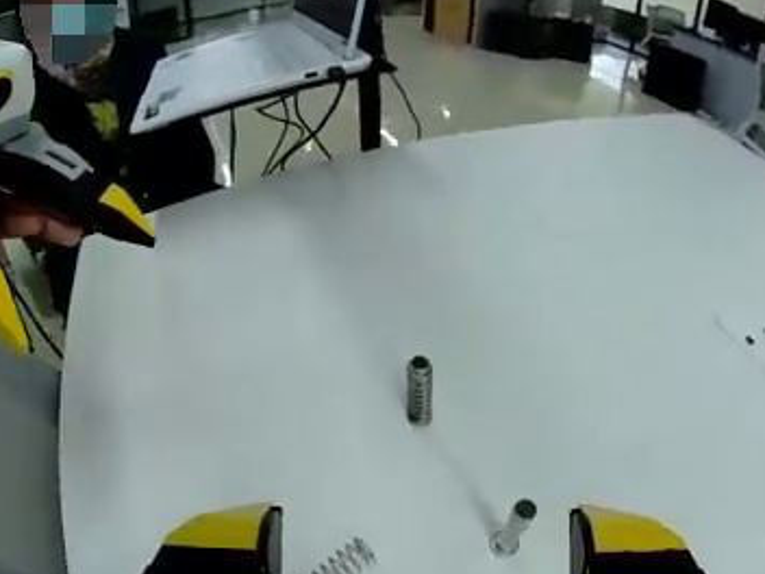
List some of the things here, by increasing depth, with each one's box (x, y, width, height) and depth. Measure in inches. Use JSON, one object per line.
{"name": "metal bolt", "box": [491, 498, 46, 59], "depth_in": 9.0}
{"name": "metal spring", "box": [406, 354, 26, 72], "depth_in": 10.4}
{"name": "white office chair", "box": [645, 4, 42, 37], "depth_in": 157.5}

